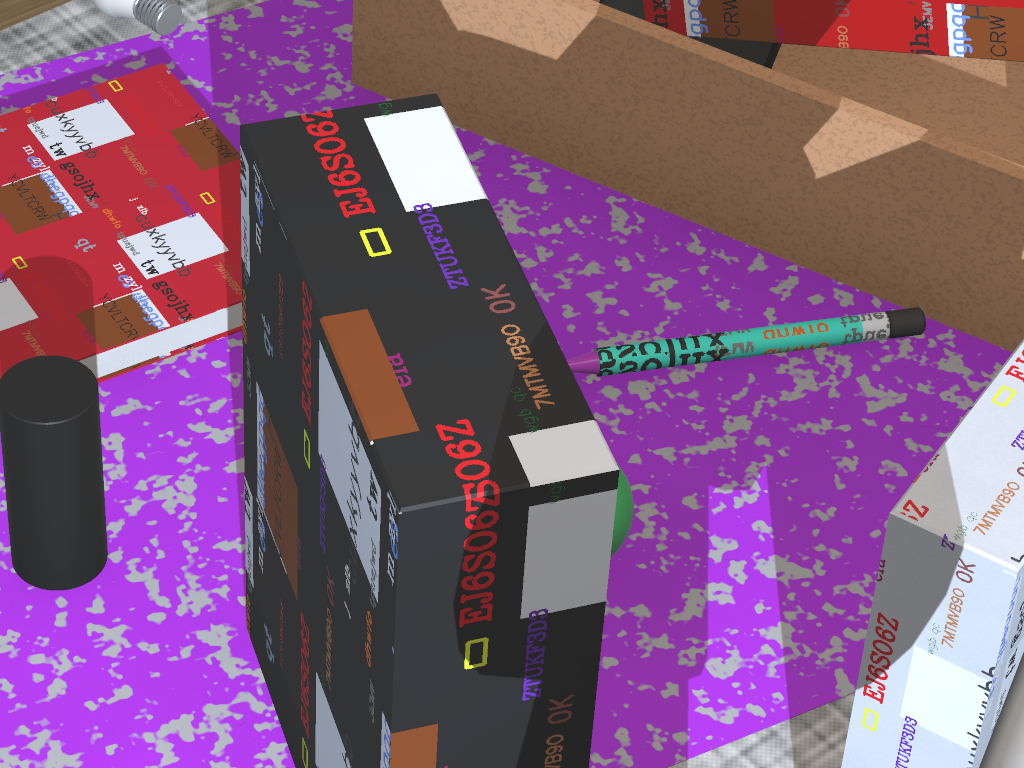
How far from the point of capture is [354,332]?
2.613 ft

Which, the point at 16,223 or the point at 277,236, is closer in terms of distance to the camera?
the point at 277,236

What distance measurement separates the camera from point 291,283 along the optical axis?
0.83m

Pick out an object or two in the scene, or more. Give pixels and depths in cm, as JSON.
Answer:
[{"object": "box", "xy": [411, 459], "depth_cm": 76.4}]

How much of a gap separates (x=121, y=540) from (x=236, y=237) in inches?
5.51

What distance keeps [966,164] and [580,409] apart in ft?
1.09

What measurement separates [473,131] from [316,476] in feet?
1.20

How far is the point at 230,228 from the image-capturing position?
111.6cm

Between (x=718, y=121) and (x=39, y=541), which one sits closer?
(x=39, y=541)

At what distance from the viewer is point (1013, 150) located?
118.8cm

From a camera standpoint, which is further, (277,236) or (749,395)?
(749,395)

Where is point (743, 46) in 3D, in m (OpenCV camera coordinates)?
(0.090, -0.131, 1.214)

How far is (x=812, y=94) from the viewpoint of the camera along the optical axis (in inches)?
42.92

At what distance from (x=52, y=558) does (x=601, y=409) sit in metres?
0.20

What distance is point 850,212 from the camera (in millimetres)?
1111

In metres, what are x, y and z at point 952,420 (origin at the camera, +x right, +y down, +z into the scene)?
(0.152, 0.013, 1.083)

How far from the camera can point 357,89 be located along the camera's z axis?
120.0 cm

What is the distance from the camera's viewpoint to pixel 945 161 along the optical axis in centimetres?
107.4
